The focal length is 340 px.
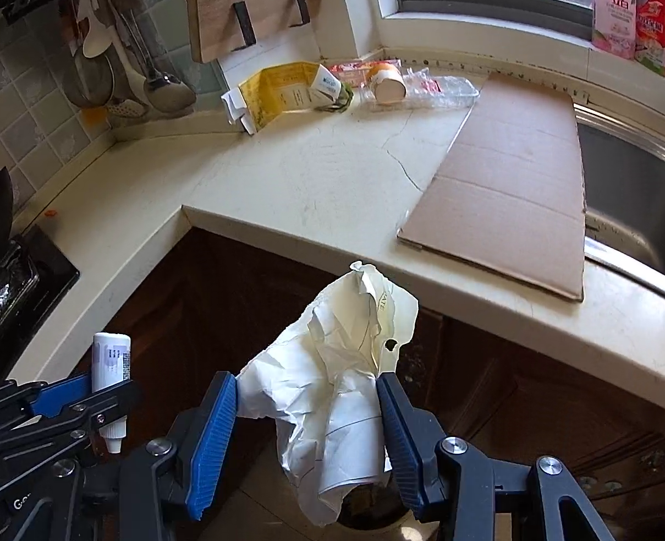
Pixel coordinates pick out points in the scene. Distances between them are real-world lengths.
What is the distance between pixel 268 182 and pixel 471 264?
0.805ft

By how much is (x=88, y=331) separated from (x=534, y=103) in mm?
705

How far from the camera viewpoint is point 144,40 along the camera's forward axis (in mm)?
469

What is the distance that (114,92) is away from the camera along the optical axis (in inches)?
22.76

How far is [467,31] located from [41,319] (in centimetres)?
91.5

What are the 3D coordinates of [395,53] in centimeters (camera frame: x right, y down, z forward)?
(15.6, -50.0, 67.1)

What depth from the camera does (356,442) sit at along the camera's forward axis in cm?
9.8

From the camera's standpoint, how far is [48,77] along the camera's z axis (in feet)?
1.796

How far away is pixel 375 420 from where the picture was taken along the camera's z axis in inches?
4.05

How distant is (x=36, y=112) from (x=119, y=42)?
0.356 m

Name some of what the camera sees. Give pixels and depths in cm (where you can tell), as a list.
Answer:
- pale floor [257,539]: 76.6 cm
- counter [290,170]: 39.6 cm
- crumpled white paper [340,368]: 11.8 cm
- flat cardboard sheet [510,181]
- steel sink [648,208]

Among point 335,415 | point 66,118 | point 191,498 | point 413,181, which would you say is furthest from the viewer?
point 66,118

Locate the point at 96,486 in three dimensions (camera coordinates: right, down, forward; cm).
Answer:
(-5.4, 4.9, 5.4)

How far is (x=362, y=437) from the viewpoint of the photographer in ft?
0.324

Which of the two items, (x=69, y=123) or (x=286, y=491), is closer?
(x=69, y=123)

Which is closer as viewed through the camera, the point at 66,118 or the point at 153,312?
the point at 153,312

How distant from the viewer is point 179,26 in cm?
44.3

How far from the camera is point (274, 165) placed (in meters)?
0.409
